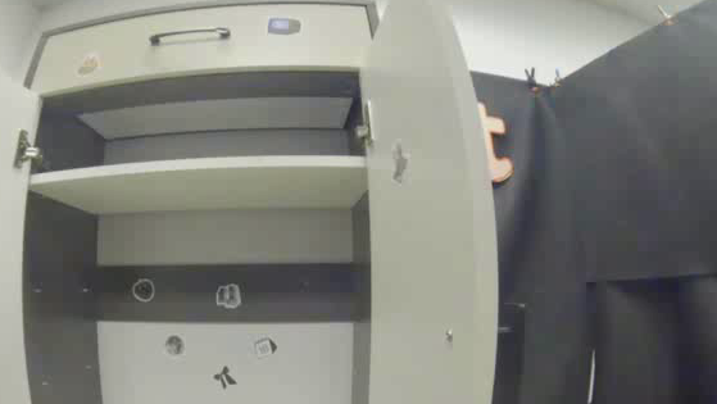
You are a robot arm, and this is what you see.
At what distance from the camera does pixel 205,37 appear?
Answer:
52.9 centimetres
Find the depth of pixel 311,223.
Answer:
76.7 centimetres
For the log: distance between pixel 205,37 and pixel 37,131?
Answer:
28.9 centimetres
Is the distance from the camera to pixel 91,314 greater than the distance to pixel 44,19? Return a boolean.
Answer:
false
How distant is pixel 91,314 from pixel 311,223?
Answer:
45.9 centimetres
Need depth of pixel 131,185 from the camera.
Answer:
51.0 centimetres
